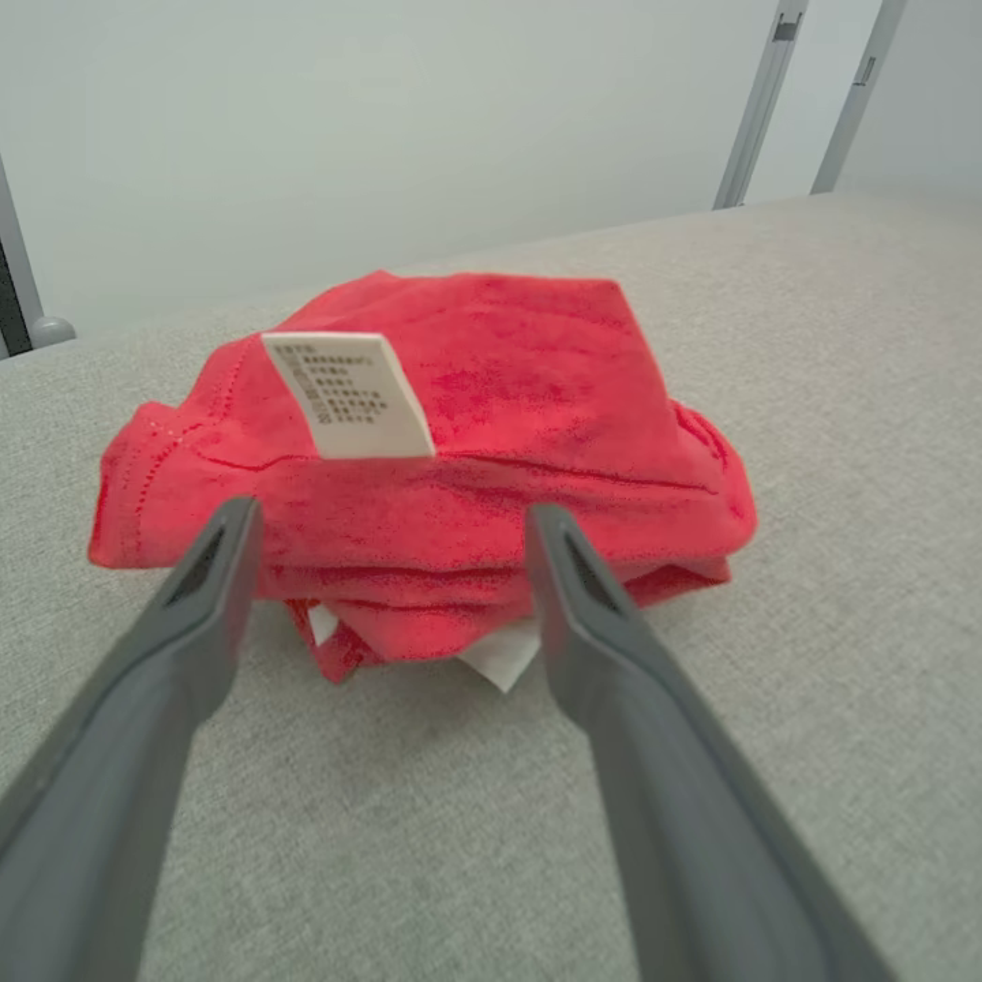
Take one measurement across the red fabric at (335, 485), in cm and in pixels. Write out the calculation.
Real size ≈ 13.6 cm
Endpoints: (89, 551), (668, 397)
Size in pixels = √((668 − 89)² + (551 − 397)²) = 599 px
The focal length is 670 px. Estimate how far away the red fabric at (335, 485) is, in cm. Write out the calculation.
Distance = focal length × real size ÷ size in pixels = 670 × 13.6 ÷ 599 = 15.2 cm
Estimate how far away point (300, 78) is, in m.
0.63
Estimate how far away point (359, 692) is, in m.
0.20
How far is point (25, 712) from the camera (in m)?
0.20
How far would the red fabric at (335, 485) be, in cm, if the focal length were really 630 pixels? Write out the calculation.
Distance = focal length × real size ÷ size in pixels = 630 × 13.6 ÷ 599 = 14.3 cm
